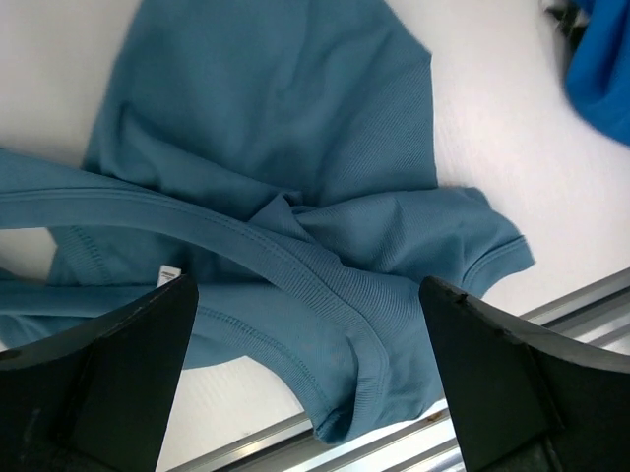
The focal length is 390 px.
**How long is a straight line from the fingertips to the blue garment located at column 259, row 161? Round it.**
10 cm

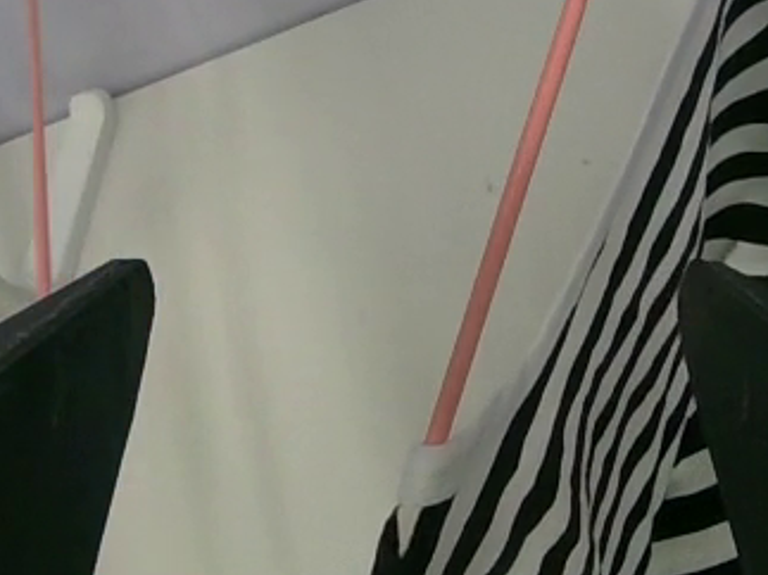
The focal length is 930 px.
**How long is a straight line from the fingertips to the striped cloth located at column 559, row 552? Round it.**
18 cm

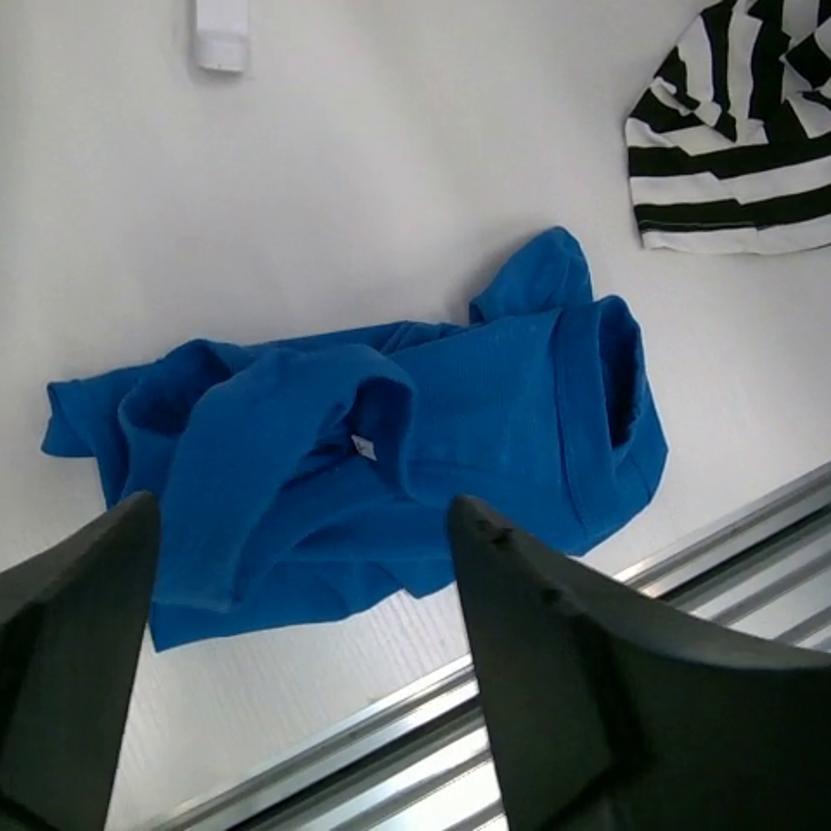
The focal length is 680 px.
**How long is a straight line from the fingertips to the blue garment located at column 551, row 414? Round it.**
23 cm

